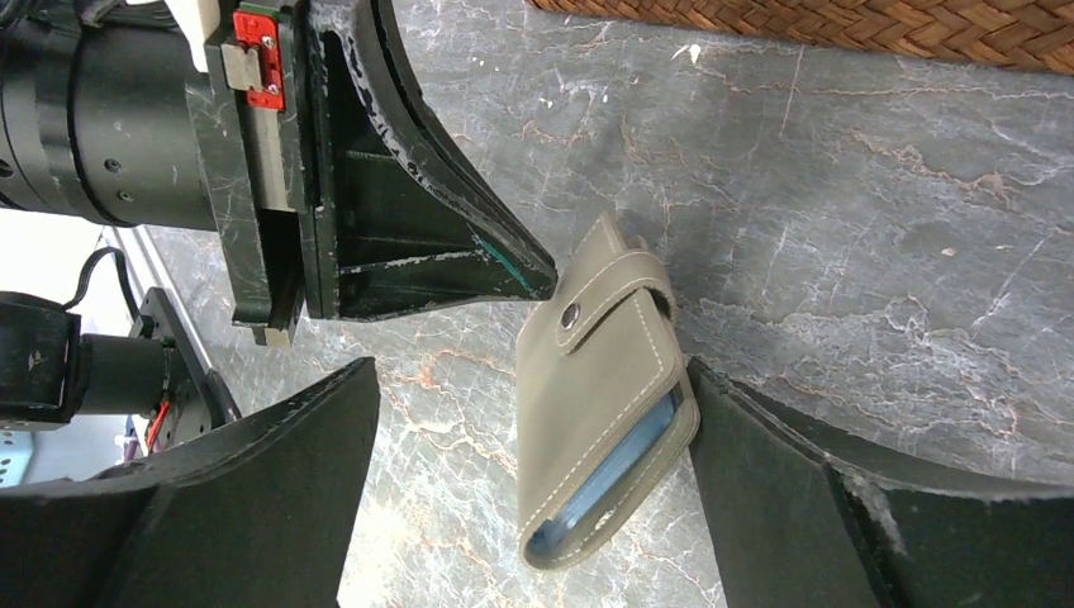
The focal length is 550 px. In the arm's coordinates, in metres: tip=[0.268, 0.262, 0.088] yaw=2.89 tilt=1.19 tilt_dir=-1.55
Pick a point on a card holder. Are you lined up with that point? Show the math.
Card holder: pixel (609, 417)
Spot straight below the gripper: (567, 373)
Offset right in the image ≈ 0.022 m
Offset up in the image ≈ -0.013 m
Image right, in the arm's axes = (cos(yaw), sin(yaw)) = (cos(2.89), sin(2.89)) = (-0.969, 0.249)
Image up, in the arm's axes = (-sin(yaw), cos(yaw)) = (-0.249, -0.969)
Move = offset right × image right + offset up × image up = 0.022 × (-0.969, 0.249) + (-0.013) × (-0.249, -0.969) = (-0.018, 0.018) m
Goal = tip + move = (0.268, 0.262) + (-0.018, 0.018) = (0.250, 0.280) m
Length of the move = √((-0.018)² + 0.018²) = 0.025 m
Lined up (within 0.02 m)? 0.025 ≥ 0.02, so no
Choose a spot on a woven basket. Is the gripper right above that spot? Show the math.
Woven basket: pixel (1001, 32)
Spot straight below the gripper: (567, 373)
Offset right in the image ≈ 0.118 m
Offset up in the image ≈ 0.088 m
Image right, in the arm's axes = (cos(yaw), sin(yaw)) = (cos(2.89), sin(2.89)) = (-0.969, 0.249)
Image up, in the arm's axes = (-sin(yaw), cos(yaw)) = (-0.249, -0.969)
Move = offset right × image right + offset up × image up = 0.118 × (-0.969, 0.249) + 0.088 × (-0.249, -0.969) = (-0.136, -0.056) m
Goal = tip + move = (0.268, 0.262) + (-0.136, -0.056) = (0.132, 0.206) m
Length of the move = √((-0.136)² + (-0.056)²) = 0.147 m
Lined up (within 0.02 m)? 0.147 ≥ 0.02, so no
